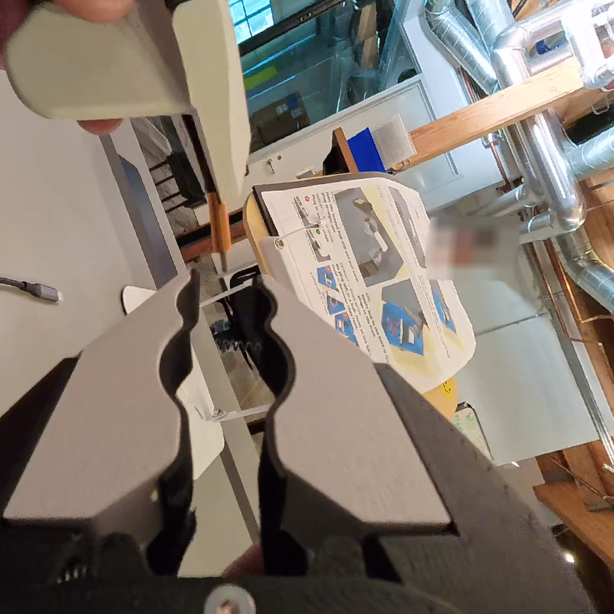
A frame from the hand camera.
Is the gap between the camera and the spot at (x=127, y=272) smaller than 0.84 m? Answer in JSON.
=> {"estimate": true}
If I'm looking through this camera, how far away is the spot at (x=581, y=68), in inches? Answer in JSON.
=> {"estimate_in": 102.6}
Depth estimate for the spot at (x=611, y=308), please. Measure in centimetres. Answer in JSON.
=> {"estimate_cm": 343.7}
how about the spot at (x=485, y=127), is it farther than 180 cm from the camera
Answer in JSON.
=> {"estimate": true}
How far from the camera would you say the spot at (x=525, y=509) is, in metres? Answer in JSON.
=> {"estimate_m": 0.072}
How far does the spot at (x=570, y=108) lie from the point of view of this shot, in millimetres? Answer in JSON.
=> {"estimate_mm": 3460}
